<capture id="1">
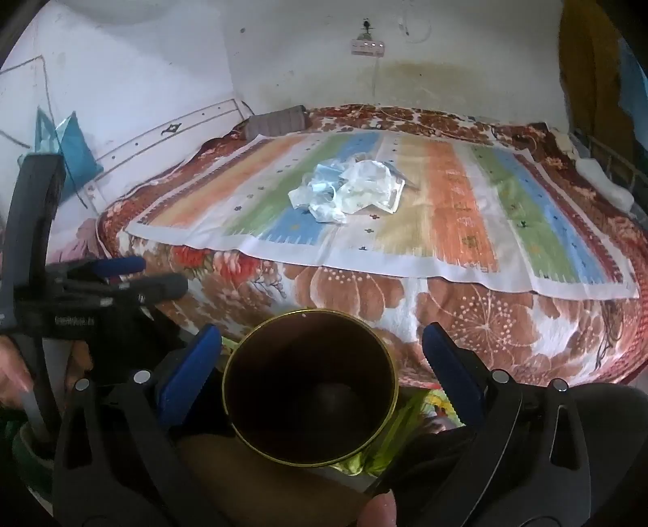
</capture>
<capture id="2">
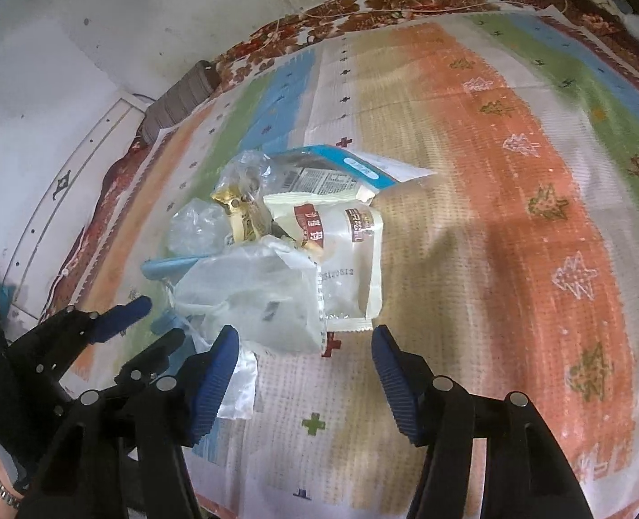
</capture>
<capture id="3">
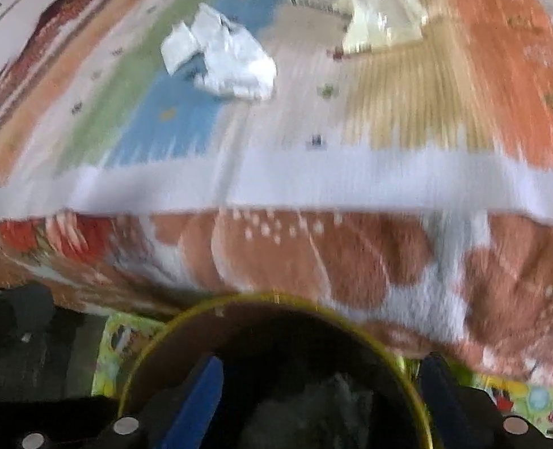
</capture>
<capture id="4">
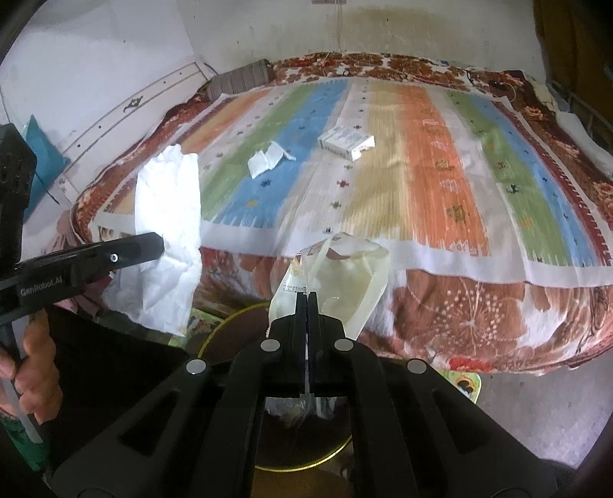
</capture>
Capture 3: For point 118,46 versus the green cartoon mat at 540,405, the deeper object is point 118,46.
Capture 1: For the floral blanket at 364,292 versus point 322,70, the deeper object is point 322,70.
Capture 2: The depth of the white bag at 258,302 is 13.3 centimeters.
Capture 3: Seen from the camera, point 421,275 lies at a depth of 19.6 centimeters.
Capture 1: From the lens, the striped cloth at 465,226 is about 43.7 centimeters away.
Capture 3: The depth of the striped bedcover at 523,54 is 23.2 centimeters.
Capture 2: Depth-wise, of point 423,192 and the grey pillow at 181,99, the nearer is point 423,192.
